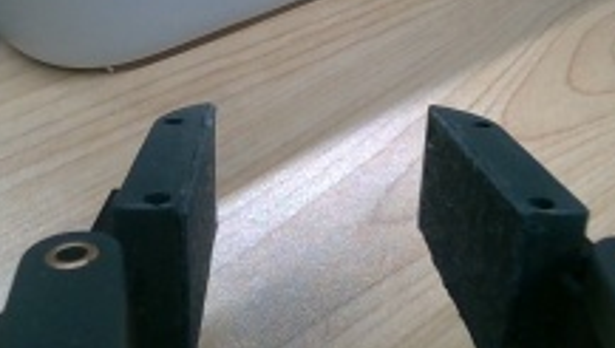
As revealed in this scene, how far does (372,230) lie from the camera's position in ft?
0.45

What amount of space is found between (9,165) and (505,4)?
0.15 meters

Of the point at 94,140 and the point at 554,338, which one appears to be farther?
the point at 94,140

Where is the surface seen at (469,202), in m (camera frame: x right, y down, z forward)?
(0.022, 0.004, 0.087)

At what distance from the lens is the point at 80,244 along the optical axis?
6.8 cm

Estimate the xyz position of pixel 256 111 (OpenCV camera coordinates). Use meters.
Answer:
(-0.013, -0.016, 0.152)

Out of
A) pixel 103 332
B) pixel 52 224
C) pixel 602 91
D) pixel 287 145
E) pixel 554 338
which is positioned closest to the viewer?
pixel 103 332

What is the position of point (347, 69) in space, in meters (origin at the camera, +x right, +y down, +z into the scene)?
(0.010, -0.028, 0.166)

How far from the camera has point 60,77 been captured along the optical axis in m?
0.15

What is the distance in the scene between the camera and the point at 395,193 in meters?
0.14

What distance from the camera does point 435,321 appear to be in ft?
0.42

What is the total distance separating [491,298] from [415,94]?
91 mm

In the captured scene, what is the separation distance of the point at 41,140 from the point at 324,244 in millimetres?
69

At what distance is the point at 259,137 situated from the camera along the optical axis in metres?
0.15

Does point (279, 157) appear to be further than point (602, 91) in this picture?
No

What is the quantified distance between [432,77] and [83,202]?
9.6 centimetres

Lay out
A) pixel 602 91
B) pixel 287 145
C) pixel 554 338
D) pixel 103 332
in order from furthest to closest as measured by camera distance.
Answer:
1. pixel 602 91
2. pixel 287 145
3. pixel 554 338
4. pixel 103 332

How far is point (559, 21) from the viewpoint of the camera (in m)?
0.19

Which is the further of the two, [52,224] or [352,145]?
[352,145]

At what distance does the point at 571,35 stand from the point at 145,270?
161 millimetres

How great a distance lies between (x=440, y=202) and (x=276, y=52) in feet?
0.27

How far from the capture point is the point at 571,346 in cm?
7.5

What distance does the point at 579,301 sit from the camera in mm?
73
